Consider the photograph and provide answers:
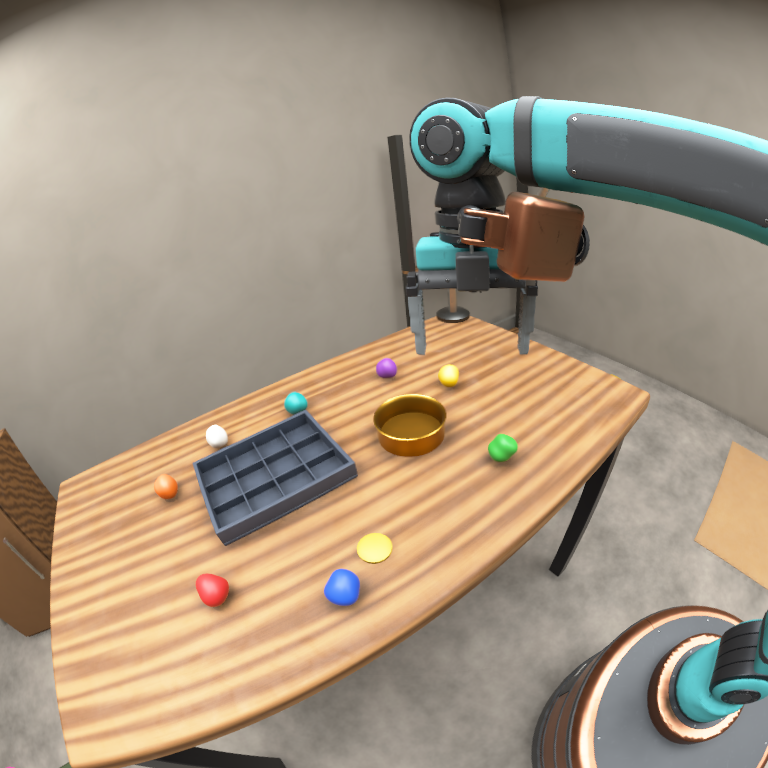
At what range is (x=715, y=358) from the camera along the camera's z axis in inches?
62.59

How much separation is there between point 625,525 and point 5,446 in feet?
8.274

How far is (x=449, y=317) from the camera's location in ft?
3.660

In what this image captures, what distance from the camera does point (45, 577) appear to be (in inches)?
34.18

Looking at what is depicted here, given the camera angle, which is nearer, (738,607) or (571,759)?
(571,759)

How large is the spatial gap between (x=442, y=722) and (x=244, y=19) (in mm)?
2746

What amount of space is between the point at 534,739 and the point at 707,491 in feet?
4.527

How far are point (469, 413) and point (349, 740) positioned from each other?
1.040 m

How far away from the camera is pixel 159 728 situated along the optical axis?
259mm

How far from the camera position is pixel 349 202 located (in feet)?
5.618

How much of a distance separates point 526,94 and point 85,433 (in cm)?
330.7

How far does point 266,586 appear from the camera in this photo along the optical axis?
46.0 cm

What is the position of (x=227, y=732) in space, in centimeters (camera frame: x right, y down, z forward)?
(-19.8, 44.1, 28.9)

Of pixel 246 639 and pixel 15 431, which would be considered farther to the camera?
pixel 15 431

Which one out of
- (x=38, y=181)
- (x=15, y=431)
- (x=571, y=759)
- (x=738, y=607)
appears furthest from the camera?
(x=15, y=431)

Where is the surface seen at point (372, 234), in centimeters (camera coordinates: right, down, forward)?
(-6.1, -79.7, 186.6)

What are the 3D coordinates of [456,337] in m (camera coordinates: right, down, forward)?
(0.206, -0.132, 1.034)

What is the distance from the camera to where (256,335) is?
173.0 centimetres

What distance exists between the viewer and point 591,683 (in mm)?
506

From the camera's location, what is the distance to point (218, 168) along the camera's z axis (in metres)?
1.290

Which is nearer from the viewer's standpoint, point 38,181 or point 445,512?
point 445,512

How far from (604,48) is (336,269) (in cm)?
215.4

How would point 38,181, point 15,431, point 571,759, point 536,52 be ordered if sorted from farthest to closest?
1. point 536,52
2. point 15,431
3. point 38,181
4. point 571,759
